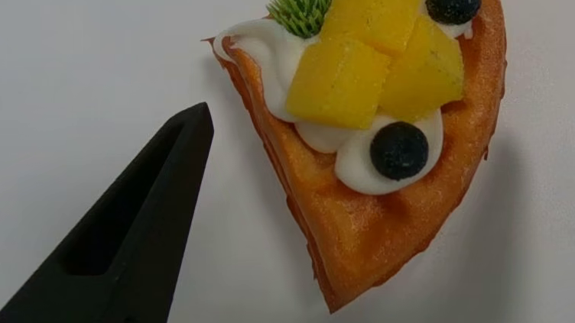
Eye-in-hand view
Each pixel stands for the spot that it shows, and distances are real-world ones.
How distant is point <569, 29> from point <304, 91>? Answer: 100 millimetres
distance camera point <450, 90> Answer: 98 millimetres
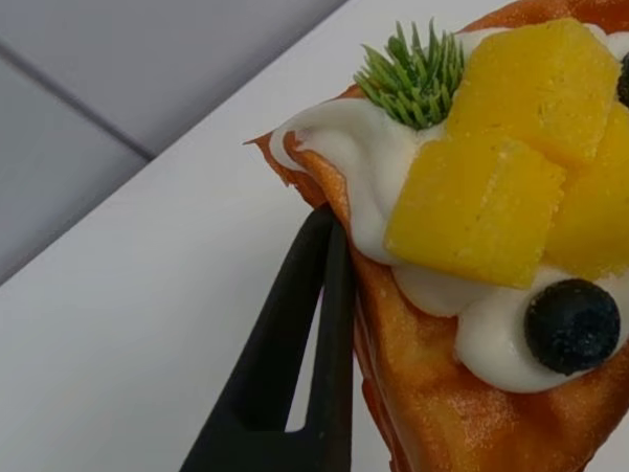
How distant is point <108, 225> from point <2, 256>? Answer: 43 millimetres
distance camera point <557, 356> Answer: 94 millimetres
